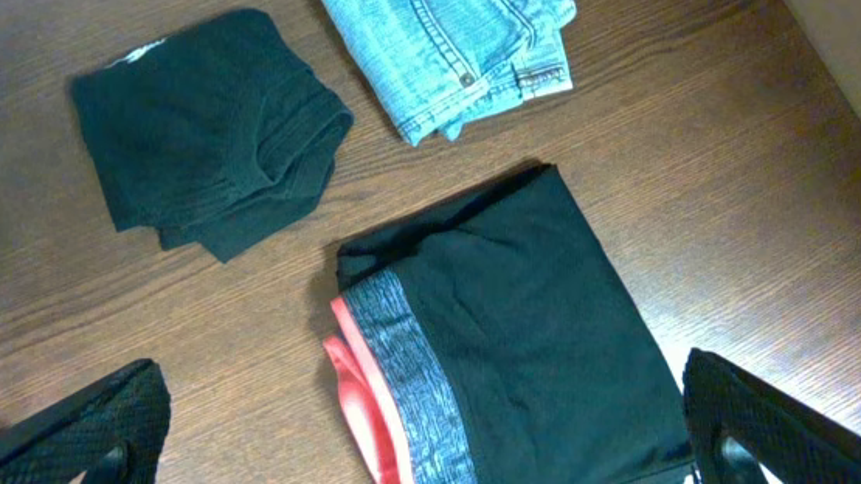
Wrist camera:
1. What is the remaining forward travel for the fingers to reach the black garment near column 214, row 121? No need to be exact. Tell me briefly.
Roughly 26cm ahead of the tips.
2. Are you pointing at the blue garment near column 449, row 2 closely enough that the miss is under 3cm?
no
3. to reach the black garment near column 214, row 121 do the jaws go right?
no
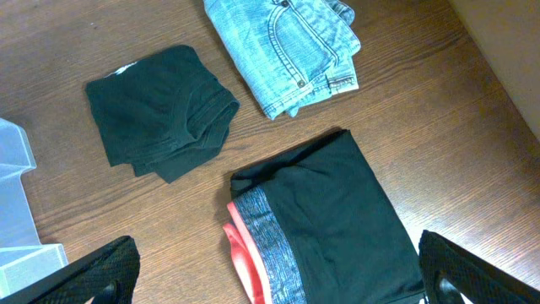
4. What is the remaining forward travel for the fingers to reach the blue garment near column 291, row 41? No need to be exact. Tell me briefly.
Roughly 31cm ahead of the tips.
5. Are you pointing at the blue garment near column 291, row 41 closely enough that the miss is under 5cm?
no
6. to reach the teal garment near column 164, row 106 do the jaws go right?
no
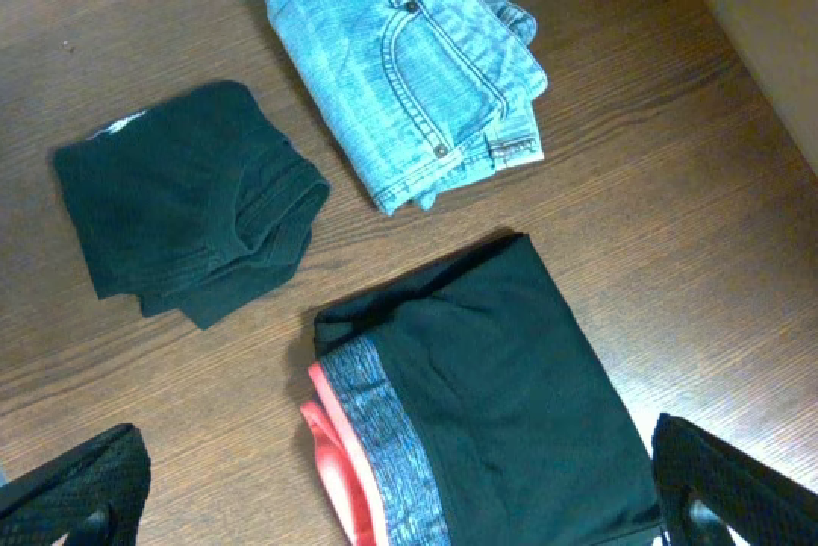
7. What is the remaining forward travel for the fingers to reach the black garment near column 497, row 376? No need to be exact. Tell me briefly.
Roughly 20cm ahead of the tips.
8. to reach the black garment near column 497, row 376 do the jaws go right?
yes
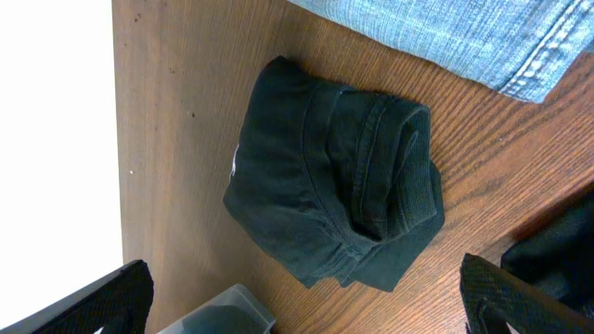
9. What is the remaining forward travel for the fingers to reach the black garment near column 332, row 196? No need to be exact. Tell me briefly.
Roughly 9cm ahead of the tips.
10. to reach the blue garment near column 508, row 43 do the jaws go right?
yes
